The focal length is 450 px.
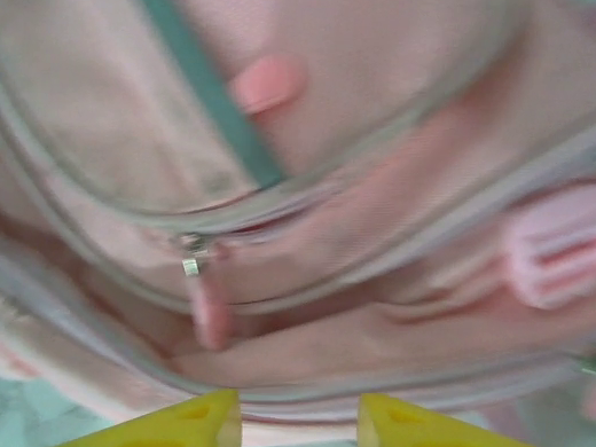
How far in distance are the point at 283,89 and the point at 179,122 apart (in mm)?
32

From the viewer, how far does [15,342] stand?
0.533ft

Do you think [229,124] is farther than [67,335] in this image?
No

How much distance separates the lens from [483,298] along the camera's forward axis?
14.2 centimetres

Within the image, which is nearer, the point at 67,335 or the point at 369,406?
the point at 369,406

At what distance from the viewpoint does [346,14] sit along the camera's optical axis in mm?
128

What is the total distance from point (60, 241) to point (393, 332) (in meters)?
0.13

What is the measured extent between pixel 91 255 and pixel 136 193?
4.9cm

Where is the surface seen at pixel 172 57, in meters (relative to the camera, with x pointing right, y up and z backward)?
(-0.037, 0.048, -0.133)

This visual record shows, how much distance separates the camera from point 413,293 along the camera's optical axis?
0.480 feet

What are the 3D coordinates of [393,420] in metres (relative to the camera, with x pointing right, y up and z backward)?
(0.016, -0.034, -0.076)

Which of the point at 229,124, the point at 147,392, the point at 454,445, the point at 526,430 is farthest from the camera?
the point at 526,430

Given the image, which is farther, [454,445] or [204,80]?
[204,80]

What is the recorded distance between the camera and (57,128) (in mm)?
145

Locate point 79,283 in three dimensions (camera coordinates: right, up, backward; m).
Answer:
(-0.084, -0.023, -0.171)

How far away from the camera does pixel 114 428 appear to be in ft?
0.24

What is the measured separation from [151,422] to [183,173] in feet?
0.26

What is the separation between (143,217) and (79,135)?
35mm

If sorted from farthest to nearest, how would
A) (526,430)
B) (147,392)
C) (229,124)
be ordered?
(526,430), (147,392), (229,124)

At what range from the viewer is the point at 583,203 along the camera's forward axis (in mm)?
128

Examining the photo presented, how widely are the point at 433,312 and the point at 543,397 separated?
0.08m

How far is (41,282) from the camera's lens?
16.5cm

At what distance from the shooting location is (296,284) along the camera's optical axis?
15.1 cm
